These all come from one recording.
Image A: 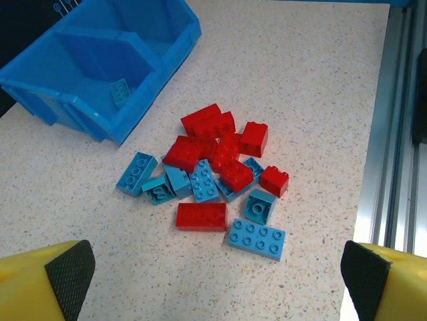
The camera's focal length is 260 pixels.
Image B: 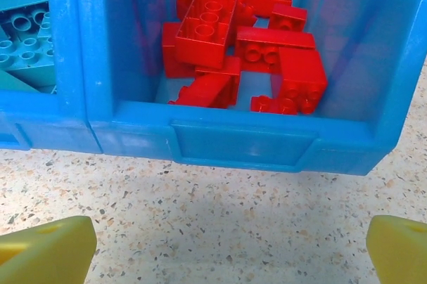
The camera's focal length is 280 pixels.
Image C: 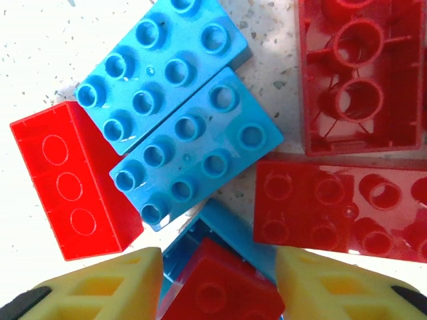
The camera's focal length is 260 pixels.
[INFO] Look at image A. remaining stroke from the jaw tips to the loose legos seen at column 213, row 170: 26.5cm
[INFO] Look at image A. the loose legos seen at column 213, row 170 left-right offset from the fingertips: Left 0.6cm
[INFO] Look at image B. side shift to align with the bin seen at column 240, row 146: Right 0.6cm
